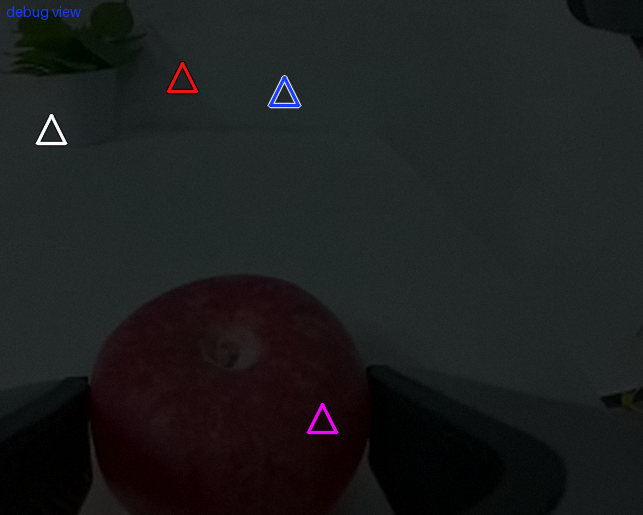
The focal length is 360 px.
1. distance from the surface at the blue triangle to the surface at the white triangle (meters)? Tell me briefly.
Roughly 0.334 m in a straight line.
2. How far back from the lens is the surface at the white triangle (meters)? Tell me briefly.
Roughly 0.370 m from the viewpoint.
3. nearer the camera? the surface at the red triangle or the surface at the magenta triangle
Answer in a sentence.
The surface at the magenta triangle is nearer the lens.
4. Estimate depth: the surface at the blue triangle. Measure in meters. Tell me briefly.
0.473 m from the camera.
